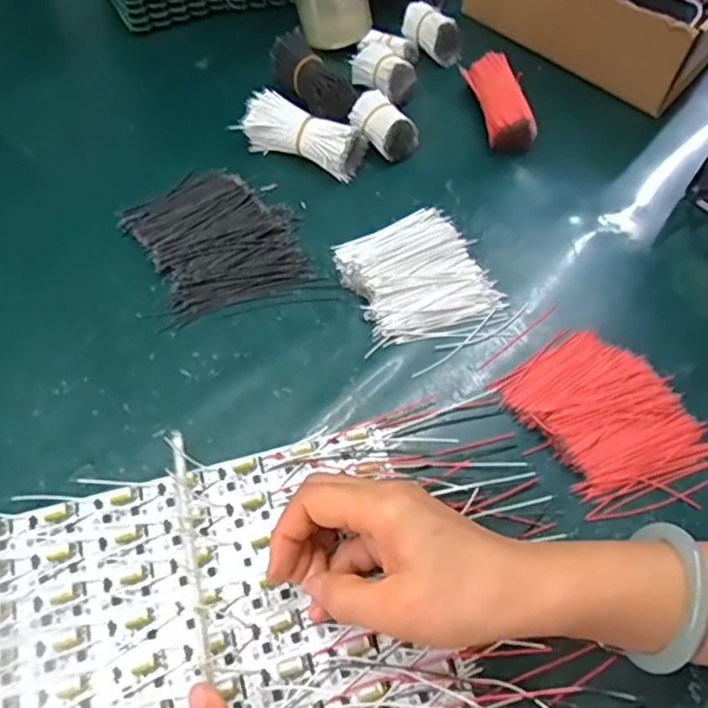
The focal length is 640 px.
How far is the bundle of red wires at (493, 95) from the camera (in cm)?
53.3
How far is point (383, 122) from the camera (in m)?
0.49
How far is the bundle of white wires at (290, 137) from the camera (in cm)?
50.2
